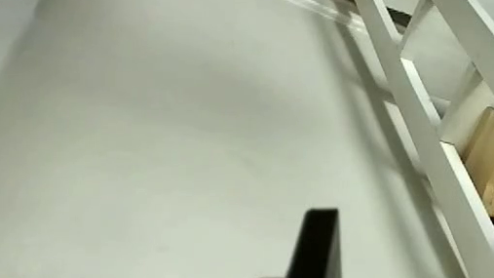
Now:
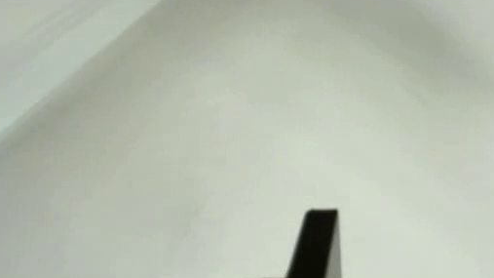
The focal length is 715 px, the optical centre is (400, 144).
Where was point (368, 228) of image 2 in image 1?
out of view
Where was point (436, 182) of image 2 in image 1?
hidden
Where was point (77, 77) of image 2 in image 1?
out of view
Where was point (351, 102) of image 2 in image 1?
[188, 202]
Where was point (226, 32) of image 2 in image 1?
[26, 176]
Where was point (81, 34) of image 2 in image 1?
out of view
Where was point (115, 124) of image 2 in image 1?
out of view
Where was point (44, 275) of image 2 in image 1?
out of view
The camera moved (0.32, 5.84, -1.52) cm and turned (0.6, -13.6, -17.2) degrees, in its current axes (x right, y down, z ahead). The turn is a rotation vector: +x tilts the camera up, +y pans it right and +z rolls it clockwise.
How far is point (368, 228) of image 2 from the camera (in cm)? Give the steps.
In image 1: out of view, so can't triangulate
Depth by eye ~ 52.1 cm
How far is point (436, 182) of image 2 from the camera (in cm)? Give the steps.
In image 1: hidden, so can't triangulate
Depth by eye ~ 62.3 cm
